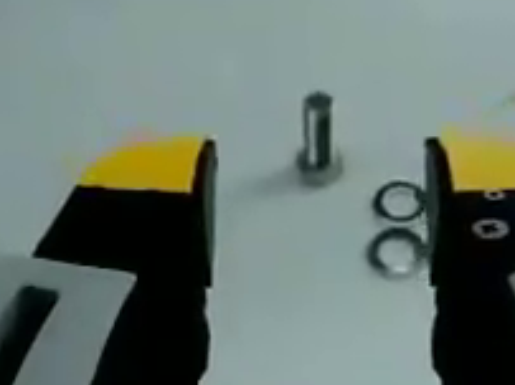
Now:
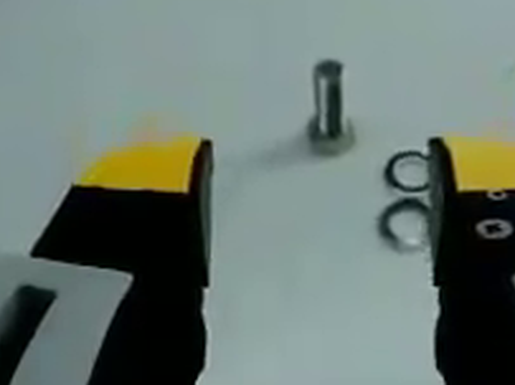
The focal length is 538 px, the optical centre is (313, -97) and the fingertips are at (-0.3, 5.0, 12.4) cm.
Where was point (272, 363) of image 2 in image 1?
[267, 383]
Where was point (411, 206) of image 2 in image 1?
[400, 235]
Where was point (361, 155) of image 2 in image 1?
[350, 185]
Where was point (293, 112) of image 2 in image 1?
[282, 144]
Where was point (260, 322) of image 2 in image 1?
[258, 342]
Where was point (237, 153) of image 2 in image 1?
[230, 179]
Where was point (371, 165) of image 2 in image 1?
[360, 195]
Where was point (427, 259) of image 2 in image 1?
[421, 269]
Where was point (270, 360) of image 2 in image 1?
[265, 381]
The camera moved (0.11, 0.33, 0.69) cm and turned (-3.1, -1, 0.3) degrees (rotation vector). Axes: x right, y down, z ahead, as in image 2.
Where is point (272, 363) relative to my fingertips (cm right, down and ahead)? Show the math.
Match in image 1: (267, 383)
Lens distortion: too large to triangulate
Estimated depth ≈ 19.6 cm
Right of the camera ≈ -2.1 cm
Down from the camera ≈ 23.2 cm
Offset = (right, down, depth) - fingertips = (-2.1, 23.2, 19.6) - (-0.3, 5.0, 12.4) = (-1.8, 18.2, 7.2) cm
Between the fingers? no
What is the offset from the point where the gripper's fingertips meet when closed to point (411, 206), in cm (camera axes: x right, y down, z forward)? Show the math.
Match in image 1: (400, 235)
Lens distortion: too large to triangulate
Estimated depth ≈ 28.3 cm
Right of the camera ≈ 5.9 cm
Down from the camera ≈ 18.3 cm
Offset = (right, down, depth) - fingertips = (5.9, 18.3, 28.3) - (-0.3, 5.0, 12.4) = (6.2, 13.3, 15.9) cm
Between the fingers? no
